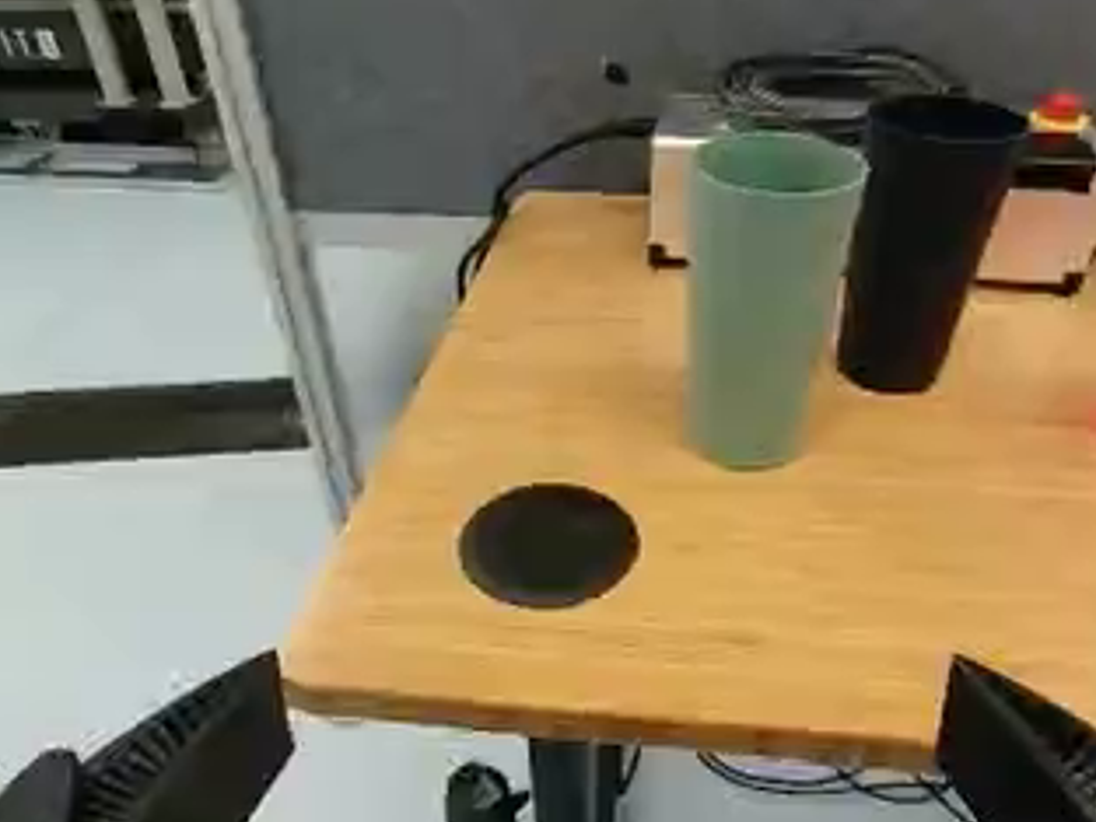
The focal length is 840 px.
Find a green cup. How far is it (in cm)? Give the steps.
Location: (751, 313)
Opposite edges: (756, 465), (780, 134)
Size in the image = √((780 − 756)² + (465 − 134)²) = 332 px
Physical size ≈ 18.1 cm
Depth = focal length × physical size ÷ size in the image = 840 × 18.1 ÷ 332 = 45.8 cm
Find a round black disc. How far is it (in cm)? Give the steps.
Location: (540, 547)
Opposite edges: (460, 545), (639, 545)
Size in the image = 639 − 460 = 179 px
Physical size ≈ 9.5 cm
Depth = focal length × physical size ÷ size in the image = 840 × 9.5 ÷ 179 = 44.6 cm
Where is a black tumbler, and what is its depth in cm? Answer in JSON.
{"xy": [940, 152], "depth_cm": 44.7}
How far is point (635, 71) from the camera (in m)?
0.801
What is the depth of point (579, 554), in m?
0.436
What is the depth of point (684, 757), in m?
1.099
